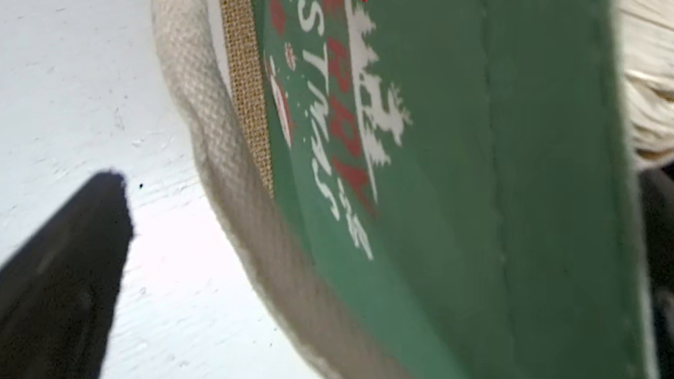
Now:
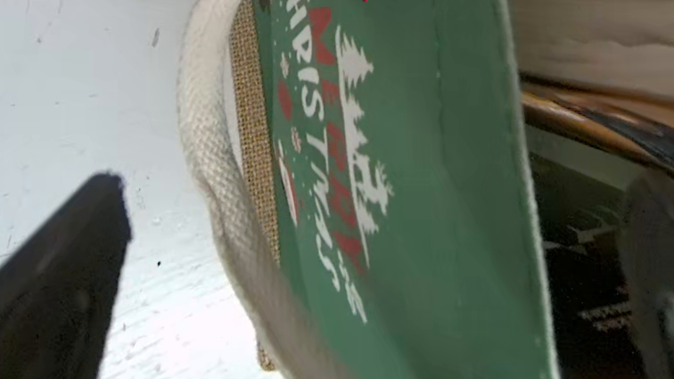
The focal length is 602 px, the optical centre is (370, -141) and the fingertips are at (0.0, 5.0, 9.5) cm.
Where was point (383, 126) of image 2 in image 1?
[398, 40]
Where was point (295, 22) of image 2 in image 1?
out of view
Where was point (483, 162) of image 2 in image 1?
[547, 86]
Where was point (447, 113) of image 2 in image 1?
[494, 24]
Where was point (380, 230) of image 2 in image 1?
[391, 161]
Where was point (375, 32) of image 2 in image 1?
out of view
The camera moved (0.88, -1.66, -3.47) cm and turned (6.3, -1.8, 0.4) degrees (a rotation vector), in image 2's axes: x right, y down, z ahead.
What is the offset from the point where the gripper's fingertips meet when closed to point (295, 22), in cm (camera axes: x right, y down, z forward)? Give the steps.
Match in image 1: out of view, so can't triangulate
Depth by eye ≈ 22.7 cm
Right of the camera ≈ -2.8 cm
Down from the camera ≈ 5.8 cm
Offset = (right, down, depth) - fingertips = (-2.8, 5.8, 22.7) - (0.0, 5.0, 9.5) = (-2.8, 0.8, 13.2) cm
Is that point where the fingertips would close? no
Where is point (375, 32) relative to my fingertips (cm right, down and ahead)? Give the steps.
Match in image 1: out of view, so can't triangulate
Depth by eye ≈ 16.1 cm
Right of the camera ≈ 0.1 cm
Down from the camera ≈ 4.3 cm
Offset = (right, down, depth) - fingertips = (0.1, 4.3, 16.1) - (0.0, 5.0, 9.5) = (0.1, -0.7, 6.6) cm
Is that point where the fingertips would close? no
